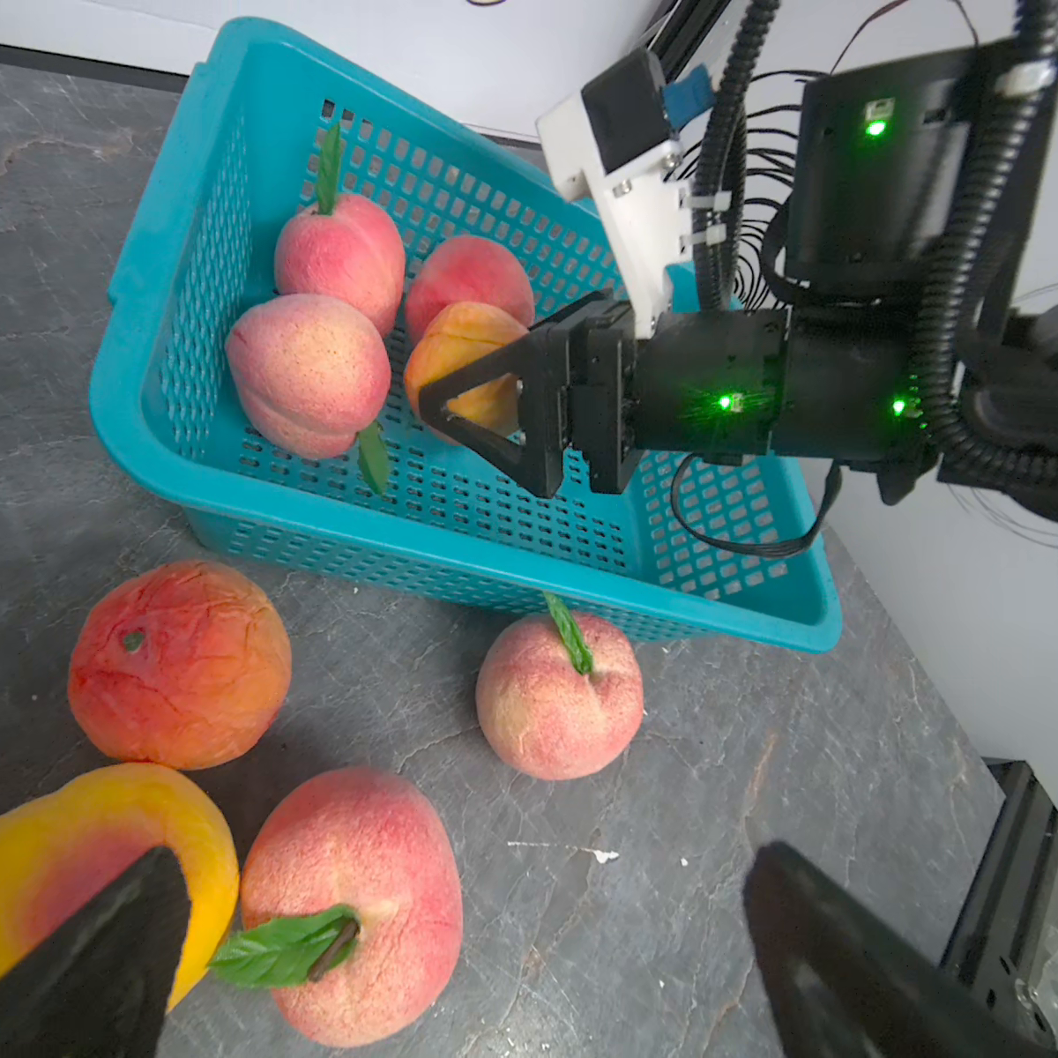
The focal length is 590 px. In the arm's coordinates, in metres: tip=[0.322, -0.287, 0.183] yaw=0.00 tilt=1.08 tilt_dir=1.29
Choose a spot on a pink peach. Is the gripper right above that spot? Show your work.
Pink peach: pixel (357, 896)
Spot straight below the gripper: (285, 892)
Offset right in the picture ≈ 0.022 m
Offset up in the picture ≈ -0.001 m
Picture right, in the arm's axes = (cos(yaw), sin(yaw)) = (cos(0.00), sin(0.00)) = (1.000, 0.000)
Picture up, in the arm's axes = (-sin(yaw), cos(yaw)) = (0.000, 1.000)
Move = offset right × picture right + offset up × picture up = 0.022 × (1.000, 0.000) + (-0.001) × (0.000, 1.000) = (0.022, -0.001) m
New position = tip + move = (0.322, -0.287) + (0.022, -0.001) = (0.344, -0.288) m
Distance to move = √(0.022² + (-0.001)²) = 0.022 m
Lined up (within 0.02 m)? 0.022 ≥ 0.02, so no
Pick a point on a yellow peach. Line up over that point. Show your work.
Yellow peach: pixel (83, 851)
Spot straight below the gripper: (285, 892)
Offset right in the picture ≈ -0.058 m
Offset up in the picture ≈ 0.008 m
Picture right, in the arm's axes = (cos(yaw), sin(yaw)) = (cos(0.00), sin(0.00)) = (1.000, 0.000)
Picture up, in the arm's axes = (-sin(yaw), cos(yaw)) = (0.000, 1.000)
Move = offset right × picture right + offset up × picture up = -0.058 × (1.000, 0.000) + 0.008 × (0.000, 1.000) = (-0.058, 0.008) m
New position = tip + move = (0.322, -0.287) + (-0.058, 0.008) = (0.264, -0.279) m
Distance to move = √((-0.058)² + 0.008²) = 0.059 m
Lined up before moving (within 0.02 m)? 0.059 ≥ 0.02, so no
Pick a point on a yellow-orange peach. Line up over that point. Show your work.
Yellow-orange peach: pixel (464, 353)
Spot straight below the gripper: (285, 892)
Offset right in the picture ≈ 0.044 m
Offset up in the picture ≈ 0.211 m
Picture right, in the arm's axes = (cos(yaw), sin(yaw)) = (cos(0.00), sin(0.00)) = (1.000, 0.000)
Picture up, in the arm's axes = (-sin(yaw), cos(yaw)) = (0.000, 1.000)
Move = offset right × picture right + offset up × picture up = 0.044 × (1.000, 0.000) + 0.211 × (0.000, 1.000) = (0.044, 0.211) m
New position = tip + move = (0.322, -0.287) + (0.044, 0.211) = (0.366, -0.076) m
Distance to move = √(0.044² + 0.211²) = 0.216 m
Lined up before moving (within 0.02 m)? 0.216 ≥ 0.02, so no
